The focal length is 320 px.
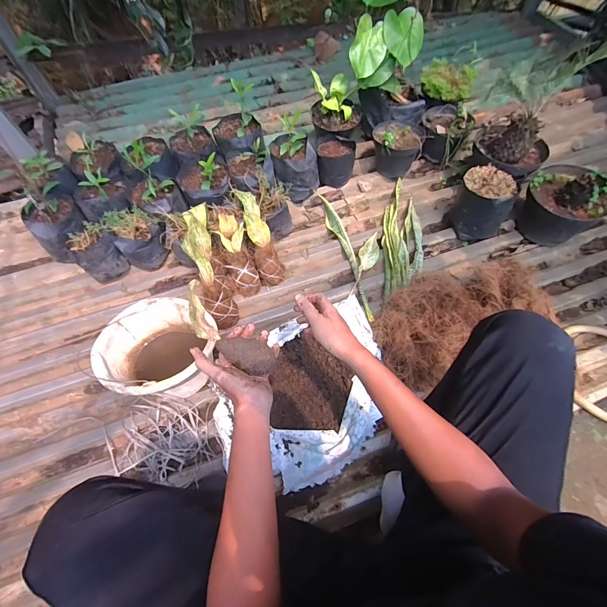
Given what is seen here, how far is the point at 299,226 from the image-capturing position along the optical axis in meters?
1.078

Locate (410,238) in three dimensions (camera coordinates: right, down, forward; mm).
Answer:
(337, -204, 1003)

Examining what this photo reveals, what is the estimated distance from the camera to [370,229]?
104.0 cm

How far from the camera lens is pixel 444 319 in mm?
751

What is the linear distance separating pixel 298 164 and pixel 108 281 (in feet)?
2.275

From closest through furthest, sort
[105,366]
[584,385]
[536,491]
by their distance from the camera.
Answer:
[536,491], [105,366], [584,385]

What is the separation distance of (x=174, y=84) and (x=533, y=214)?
1510mm

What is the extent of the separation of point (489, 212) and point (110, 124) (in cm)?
145.5

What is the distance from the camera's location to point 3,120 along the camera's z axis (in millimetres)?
976

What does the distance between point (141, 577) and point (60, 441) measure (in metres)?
0.609

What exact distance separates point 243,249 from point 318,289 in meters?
0.248

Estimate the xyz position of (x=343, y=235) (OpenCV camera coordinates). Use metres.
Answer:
(0.125, -0.213, 1.011)

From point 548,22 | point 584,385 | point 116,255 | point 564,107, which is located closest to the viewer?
point 584,385

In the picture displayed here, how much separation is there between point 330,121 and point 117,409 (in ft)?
3.608

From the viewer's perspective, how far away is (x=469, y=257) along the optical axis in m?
1.025

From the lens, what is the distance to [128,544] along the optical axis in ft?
1.099

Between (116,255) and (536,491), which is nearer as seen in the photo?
(536,491)

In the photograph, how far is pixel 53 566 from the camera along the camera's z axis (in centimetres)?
31.4

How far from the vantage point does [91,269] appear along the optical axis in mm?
934

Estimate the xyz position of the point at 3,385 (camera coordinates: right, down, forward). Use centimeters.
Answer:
(-78.9, 21.8, 84.8)

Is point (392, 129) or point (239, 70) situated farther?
point (239, 70)

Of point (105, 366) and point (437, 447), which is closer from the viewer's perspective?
point (437, 447)

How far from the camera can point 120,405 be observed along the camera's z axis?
2.687 feet
